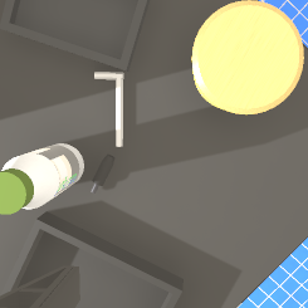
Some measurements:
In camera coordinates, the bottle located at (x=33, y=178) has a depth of 28cm.
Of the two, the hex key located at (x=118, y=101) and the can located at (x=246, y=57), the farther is the hex key.
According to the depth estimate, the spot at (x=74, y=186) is 38cm from the camera.
